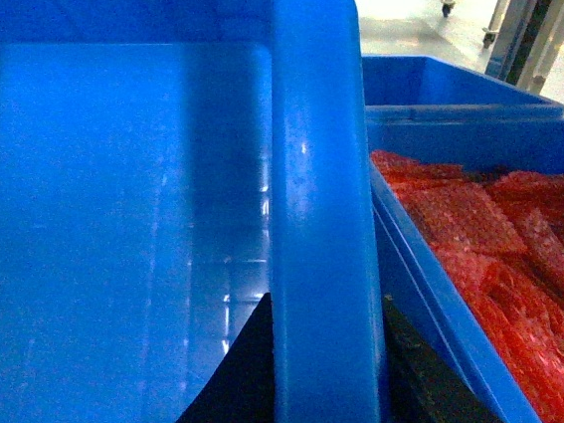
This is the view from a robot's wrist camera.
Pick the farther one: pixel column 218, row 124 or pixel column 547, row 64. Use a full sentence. Measured from the camera, the farther of pixel column 218, row 124 and pixel column 547, row 64 is pixel column 547, row 64.
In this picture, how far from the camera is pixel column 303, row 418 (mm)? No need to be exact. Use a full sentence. The camera is separated from pixel column 303, row 418 by 64 millimeters.
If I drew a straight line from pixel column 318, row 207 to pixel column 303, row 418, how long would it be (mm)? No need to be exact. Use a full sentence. The distance of pixel column 318, row 207 from pixel column 303, row 418 is about 35 millimeters.
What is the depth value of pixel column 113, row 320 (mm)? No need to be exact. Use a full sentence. The range from the camera to pixel column 113, row 320 is 220 millimeters.
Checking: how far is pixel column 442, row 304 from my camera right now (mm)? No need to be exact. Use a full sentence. The distance between the lens and pixel column 442, row 304 is 228 millimeters.
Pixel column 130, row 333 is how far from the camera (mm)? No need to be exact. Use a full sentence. Pixel column 130, row 333 lies at roughly 217 millimeters from the camera.
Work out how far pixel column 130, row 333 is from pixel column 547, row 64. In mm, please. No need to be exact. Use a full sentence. The estimated distance from pixel column 547, row 64 to pixel column 130, row 333 is 853 millimeters.
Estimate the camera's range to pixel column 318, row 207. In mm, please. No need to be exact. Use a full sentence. The range from the camera to pixel column 318, row 207 is 73 millimeters.
